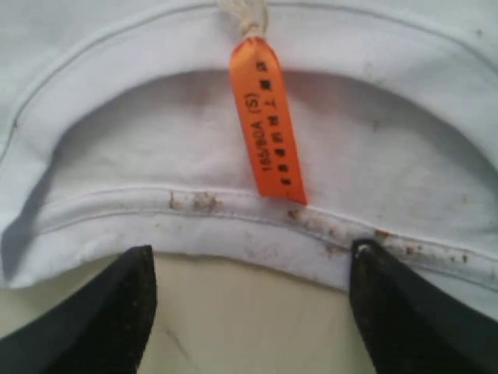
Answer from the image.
Q1. I need to know whether the orange neck tag at pixel (268, 117) is less than 2.4 centimetres from the hand's fingertips. Yes or no?
A1. no

Q2. Describe the move, relative to the hand, that would put the fingertips at the collar at pixel (233, 227). Answer in cm.
A2. left 0.6 centimetres / up 1.1 centimetres / forward 1.0 centimetres

